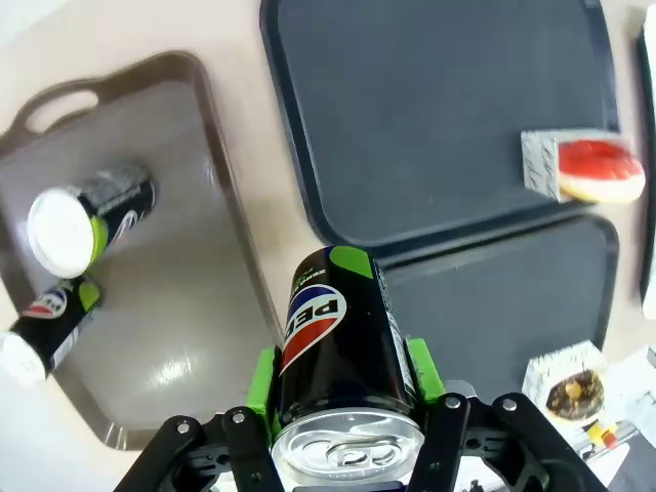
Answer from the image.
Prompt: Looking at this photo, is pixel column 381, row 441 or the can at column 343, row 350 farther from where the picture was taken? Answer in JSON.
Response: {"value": "can at column 343, row 350"}

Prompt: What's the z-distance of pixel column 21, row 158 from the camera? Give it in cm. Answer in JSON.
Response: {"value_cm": 26.2}

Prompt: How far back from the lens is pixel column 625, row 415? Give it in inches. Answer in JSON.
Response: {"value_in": 22.8}

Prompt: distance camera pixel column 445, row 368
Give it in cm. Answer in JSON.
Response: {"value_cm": 38.7}

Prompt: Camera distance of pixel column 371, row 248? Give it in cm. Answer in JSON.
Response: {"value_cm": 32.6}

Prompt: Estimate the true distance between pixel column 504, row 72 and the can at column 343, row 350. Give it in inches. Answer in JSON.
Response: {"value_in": 11.1}

